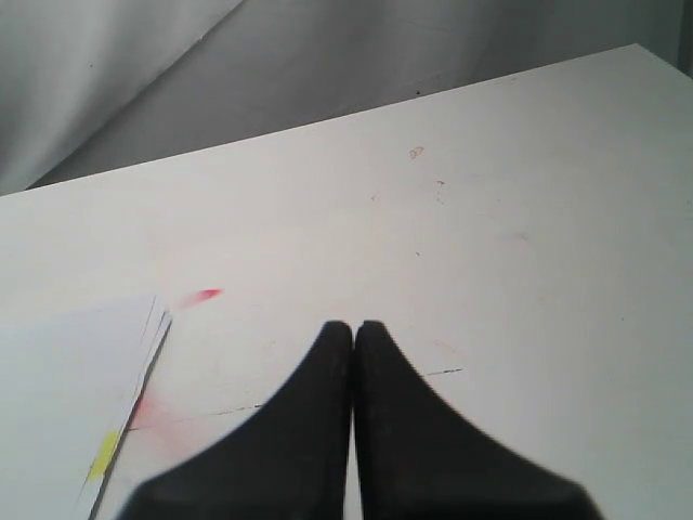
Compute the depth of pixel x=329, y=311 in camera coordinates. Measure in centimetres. 39.6 cm.
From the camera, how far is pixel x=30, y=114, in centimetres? Approximately 89.1 cm.
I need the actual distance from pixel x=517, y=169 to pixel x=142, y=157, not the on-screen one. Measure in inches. My estimate is 28.0 in.
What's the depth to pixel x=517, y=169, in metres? Roughly 0.490 m.
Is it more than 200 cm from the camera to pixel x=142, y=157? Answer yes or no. no
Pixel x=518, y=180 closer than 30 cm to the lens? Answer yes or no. no
